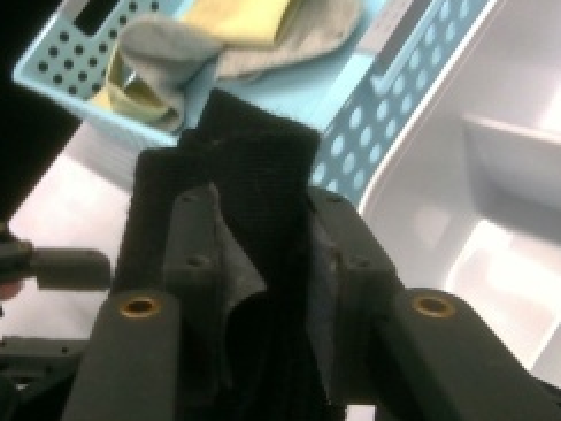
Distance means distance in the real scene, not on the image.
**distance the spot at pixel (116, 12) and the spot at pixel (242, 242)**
37.5 centimeters.

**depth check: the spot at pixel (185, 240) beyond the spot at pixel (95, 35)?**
No.

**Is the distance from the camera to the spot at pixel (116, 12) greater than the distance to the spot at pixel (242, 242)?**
Yes.

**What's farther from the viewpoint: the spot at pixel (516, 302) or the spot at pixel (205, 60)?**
The spot at pixel (205, 60).

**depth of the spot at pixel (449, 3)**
24.6 centimeters.

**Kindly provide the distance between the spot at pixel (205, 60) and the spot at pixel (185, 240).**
31.6 centimeters.

